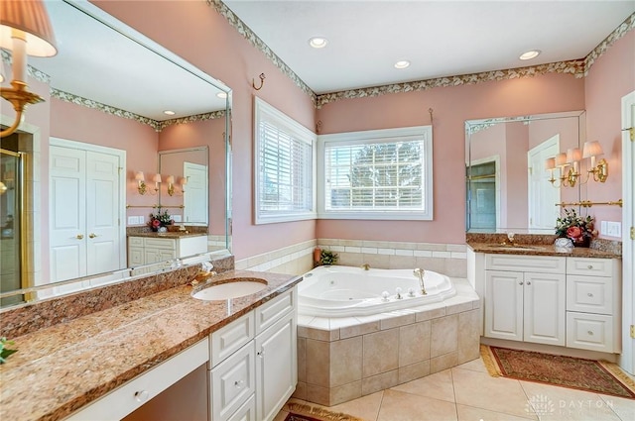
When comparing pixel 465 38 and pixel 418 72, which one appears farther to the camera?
pixel 418 72

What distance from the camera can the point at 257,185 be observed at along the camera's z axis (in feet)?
8.20

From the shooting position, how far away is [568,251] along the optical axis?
2566mm

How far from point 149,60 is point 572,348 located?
3835 millimetres

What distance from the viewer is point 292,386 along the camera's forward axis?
6.15 feet

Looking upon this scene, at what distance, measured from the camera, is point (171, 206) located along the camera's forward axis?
1.76 m

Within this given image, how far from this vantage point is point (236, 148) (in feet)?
7.37

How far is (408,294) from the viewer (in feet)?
8.08

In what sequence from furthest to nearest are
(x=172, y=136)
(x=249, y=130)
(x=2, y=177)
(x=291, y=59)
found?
(x=291, y=59), (x=249, y=130), (x=172, y=136), (x=2, y=177)

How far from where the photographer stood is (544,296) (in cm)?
257

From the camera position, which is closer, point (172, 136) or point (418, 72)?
point (172, 136)

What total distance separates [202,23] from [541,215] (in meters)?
3.51

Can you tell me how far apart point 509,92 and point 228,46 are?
9.33 feet

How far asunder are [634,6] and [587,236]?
1.86 metres

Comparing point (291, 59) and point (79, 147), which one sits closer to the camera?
point (79, 147)

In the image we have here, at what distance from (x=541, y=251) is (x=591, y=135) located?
1.26m

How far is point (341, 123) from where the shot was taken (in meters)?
3.65

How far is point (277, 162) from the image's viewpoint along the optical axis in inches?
113

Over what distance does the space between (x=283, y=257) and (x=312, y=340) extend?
1087 mm

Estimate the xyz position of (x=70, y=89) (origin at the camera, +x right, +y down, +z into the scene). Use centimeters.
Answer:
(-105, -52, 124)

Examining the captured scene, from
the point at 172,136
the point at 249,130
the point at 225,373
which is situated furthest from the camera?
the point at 249,130

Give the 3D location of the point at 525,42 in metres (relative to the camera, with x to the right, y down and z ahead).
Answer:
(1.82, -1.48, 2.55)

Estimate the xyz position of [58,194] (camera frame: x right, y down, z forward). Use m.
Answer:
(-1.04, -0.06, 1.17)
